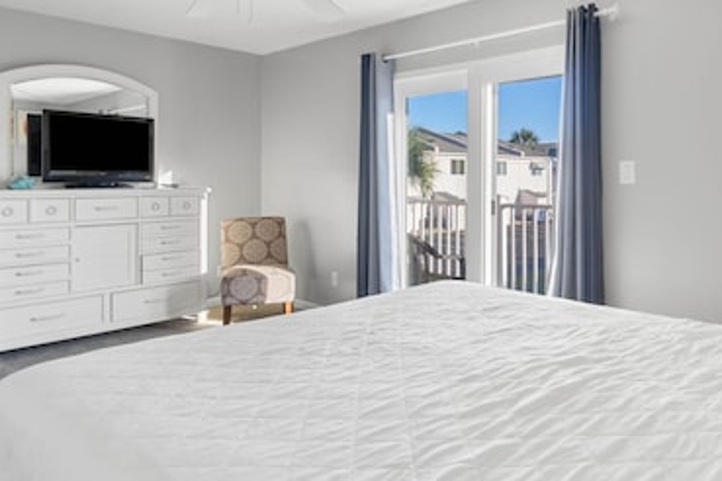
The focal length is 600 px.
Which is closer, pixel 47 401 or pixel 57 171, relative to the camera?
pixel 47 401

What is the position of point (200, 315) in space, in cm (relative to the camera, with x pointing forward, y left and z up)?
(534, 133, -62)

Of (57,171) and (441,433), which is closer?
(441,433)

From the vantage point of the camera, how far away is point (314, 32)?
4829 millimetres

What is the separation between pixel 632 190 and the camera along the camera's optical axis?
3085 millimetres

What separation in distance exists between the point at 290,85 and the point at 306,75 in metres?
0.24

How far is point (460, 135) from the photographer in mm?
4111

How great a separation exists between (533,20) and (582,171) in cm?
101

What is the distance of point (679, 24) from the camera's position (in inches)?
110

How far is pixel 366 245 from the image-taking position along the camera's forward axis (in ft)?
15.0

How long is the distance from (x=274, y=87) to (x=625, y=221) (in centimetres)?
355

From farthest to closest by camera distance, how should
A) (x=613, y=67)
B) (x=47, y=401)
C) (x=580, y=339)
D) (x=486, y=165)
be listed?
(x=486, y=165), (x=613, y=67), (x=580, y=339), (x=47, y=401)

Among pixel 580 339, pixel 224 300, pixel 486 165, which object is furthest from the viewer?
pixel 224 300

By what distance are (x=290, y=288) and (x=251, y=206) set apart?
1264mm

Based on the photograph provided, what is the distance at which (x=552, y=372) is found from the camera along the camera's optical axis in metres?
1.51

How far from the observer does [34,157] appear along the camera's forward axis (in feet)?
15.0

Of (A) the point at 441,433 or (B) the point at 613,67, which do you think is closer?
(A) the point at 441,433

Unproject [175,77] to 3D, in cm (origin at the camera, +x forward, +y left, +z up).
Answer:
(518, 157, 140)

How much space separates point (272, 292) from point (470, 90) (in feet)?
6.98

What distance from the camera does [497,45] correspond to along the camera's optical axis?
3727 mm

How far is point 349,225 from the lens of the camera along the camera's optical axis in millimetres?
4948

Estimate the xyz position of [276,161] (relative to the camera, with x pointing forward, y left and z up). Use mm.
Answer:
(5610, 761, 746)

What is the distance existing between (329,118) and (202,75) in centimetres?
126
